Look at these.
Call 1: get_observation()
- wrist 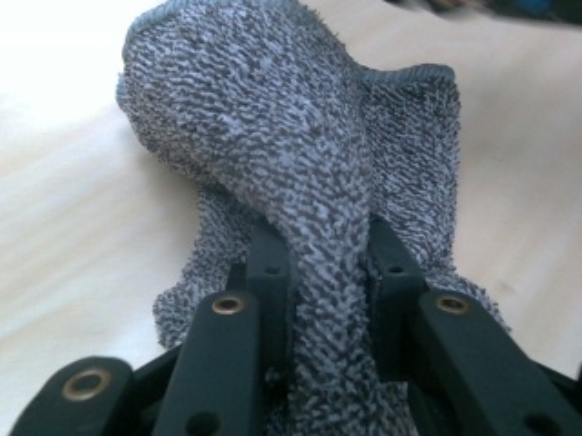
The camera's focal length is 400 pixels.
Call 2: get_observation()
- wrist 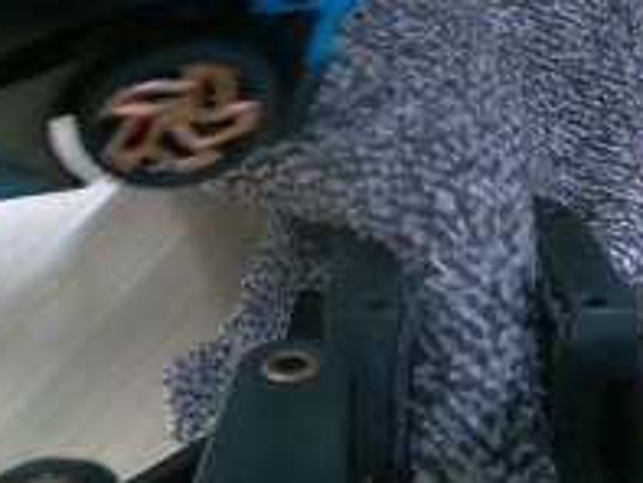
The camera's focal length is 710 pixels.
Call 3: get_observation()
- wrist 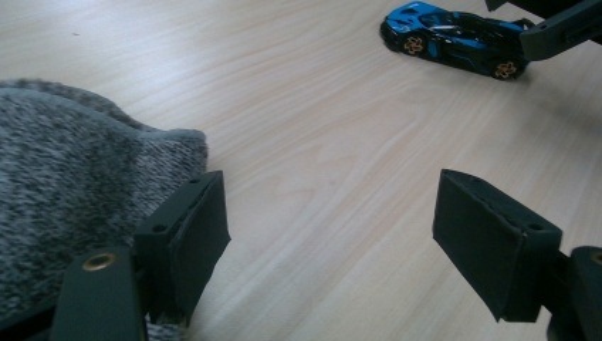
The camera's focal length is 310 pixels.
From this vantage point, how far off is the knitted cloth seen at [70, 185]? The z-distance from the camera to the knitted cloth seen at [70, 185] is 122 mm.
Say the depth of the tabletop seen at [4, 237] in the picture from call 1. The camera is separated from the tabletop seen at [4, 237] in the picture from call 1 by 139 mm.
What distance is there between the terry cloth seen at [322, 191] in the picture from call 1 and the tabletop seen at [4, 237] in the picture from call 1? The straight-line distance between the terry cloth seen at [322, 191] in the picture from call 1 and the tabletop seen at [4, 237] in the picture from call 1 is 126 mm.
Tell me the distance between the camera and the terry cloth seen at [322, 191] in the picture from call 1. From where the picture was taken, the terry cloth seen at [322, 191] in the picture from call 1 is about 78 mm away.
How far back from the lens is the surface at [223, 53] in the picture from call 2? The camera's distance to the surface at [223, 53] in the picture from call 2 comes out to 71 mm.
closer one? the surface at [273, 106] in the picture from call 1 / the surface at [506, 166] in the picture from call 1 Weighing the surface at [273, 106] in the picture from call 1 against the surface at [506, 166] in the picture from call 1 for camera distance, the nearer is the surface at [273, 106] in the picture from call 1.
